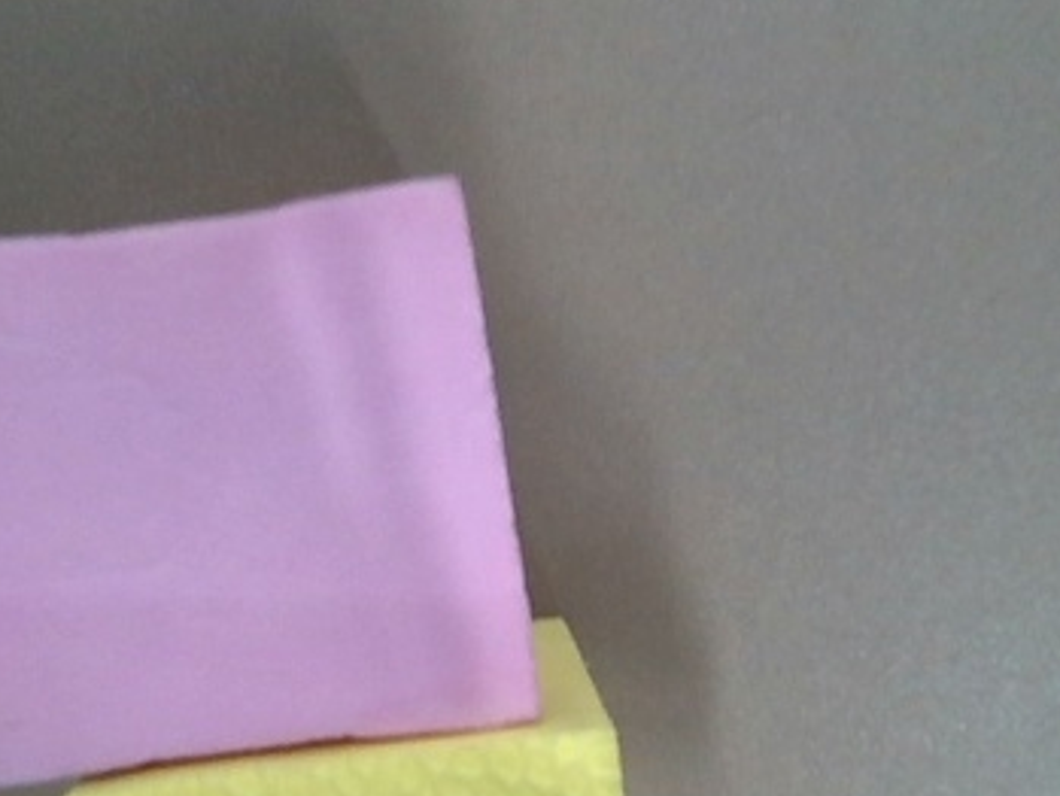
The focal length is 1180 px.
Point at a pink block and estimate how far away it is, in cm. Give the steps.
Pixel: (211, 439)
Edges: (176, 224), (250, 747)
Size in pixels = √((250 - 176)² + (747 - 224)²) = 528 px
True size ≈ 5.7 cm
Depth = focal length · true size / size in pixels = 1180 · 5.7 / 528 = 12.7 cm
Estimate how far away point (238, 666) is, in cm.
12.6
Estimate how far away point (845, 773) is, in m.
0.178
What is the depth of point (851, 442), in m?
0.176
